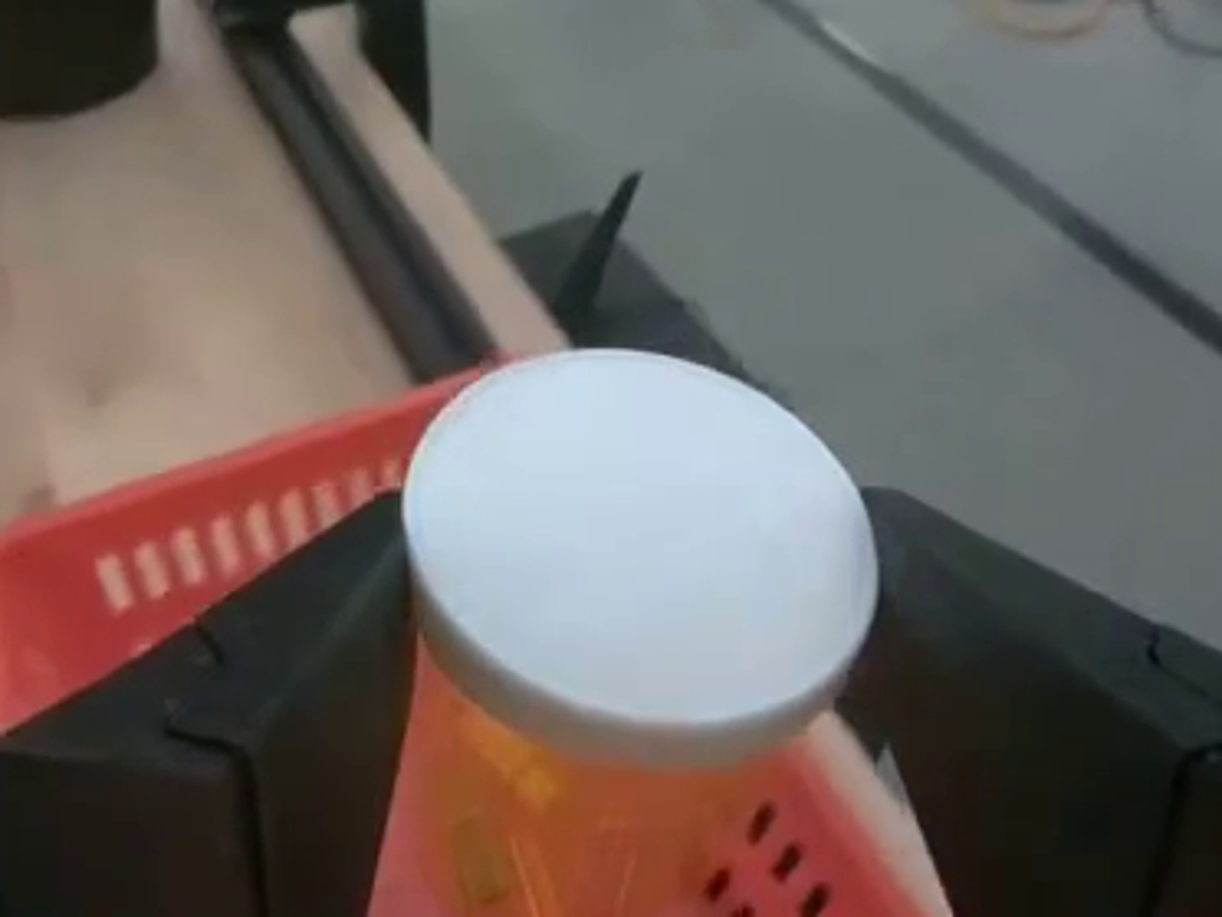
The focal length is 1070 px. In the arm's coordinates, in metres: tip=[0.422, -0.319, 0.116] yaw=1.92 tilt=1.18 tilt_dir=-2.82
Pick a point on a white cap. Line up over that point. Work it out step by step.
White cap: at (632, 507)
Going straight down, the gripper lands at: (639, 530)
Error right in the picture ≈ -0.001 m
Error up in the picture ≈ -0.004 m
Picture right, in the arm's axes = (cos(yaw), sin(yaw)) = (cos(1.92), sin(1.92)) = (-0.342, 0.940)
Picture up, in the arm's axes = (-sin(yaw), cos(yaw)) = (-0.940, -0.342)
Move = error right × picture right + error up × picture up = -0.001 × (-0.342, 0.940) + (-0.004) × (-0.940, -0.342) = (0.004, 0.000) m
Target = tip + move = (0.422, -0.319) + (0.004, 0.000) = (0.426, -0.319) m
Length of the move = √(0.004² + 0.000²) = 0.004 m
Lined up already (within 0.02 m)? 0.004 < 0.02, so yes
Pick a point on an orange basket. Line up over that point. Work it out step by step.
Orange basket: at (106, 570)
Going straight down, the gripper lands at: (639, 530)
Error right in the picture ≈ -0.087 m
Error up in the picture ≈ 0.055 m (measured in the arm's xy plane; from this camera angle, the point appears below the landing spot)
Picture right, in the arm's axes = (cos(yaw), sin(yaw)) = (cos(1.92), sin(1.92)) = (-0.342, 0.940)
Picture up, in the arm's axes = (-sin(yaw), cos(yaw)) = (-0.940, -0.342)
Move = error right × picture right + error up × picture up = -0.087 × (-0.342, 0.940) + 0.055 × (-0.940, -0.342) = (-0.022, -0.101) m
Target = tip + move = (0.422, -0.319) + (-0.022, -0.101) = (0.400, -0.420) m
Length of the move = √((-0.022)² + (-0.101)²) = 0.103 m
Lined up already (within 0.02 m)? 0.103 ≥ 0.02, so no
